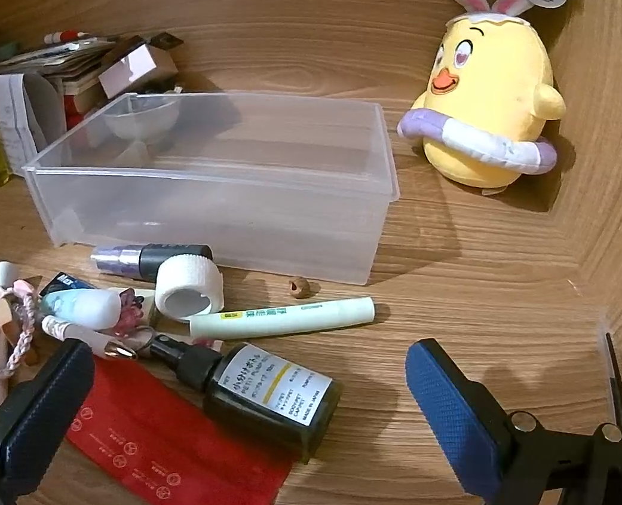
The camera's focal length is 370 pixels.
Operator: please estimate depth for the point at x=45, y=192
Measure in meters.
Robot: 0.219 meters.
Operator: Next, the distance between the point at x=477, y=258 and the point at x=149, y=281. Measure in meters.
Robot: 0.245 meters.
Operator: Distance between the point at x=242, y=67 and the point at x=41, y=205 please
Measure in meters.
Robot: 0.293 meters.
